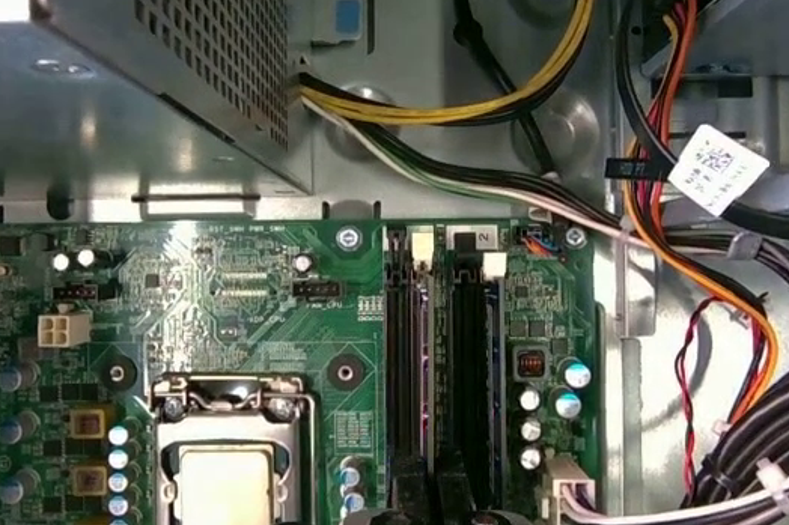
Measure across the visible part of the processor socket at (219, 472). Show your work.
Physical span ≈ 4.9 cm
Edges: (156, 474), (314, 470)
Span in the image = √((314 - 156)² + (474 - 470)²) = 158 px
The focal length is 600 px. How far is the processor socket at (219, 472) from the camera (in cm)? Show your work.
Distance from the camera = focal length × physical span / span in the image = 600 × 4.9 / 158 = 18.6 cm
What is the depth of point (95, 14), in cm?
6.3
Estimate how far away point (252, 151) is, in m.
0.128
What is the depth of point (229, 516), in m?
0.186
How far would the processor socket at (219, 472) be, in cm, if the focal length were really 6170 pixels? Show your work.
Distance from the camera = focal length × physical span / span in the image = 6170 × 4.9 / 158 = 191.3 cm
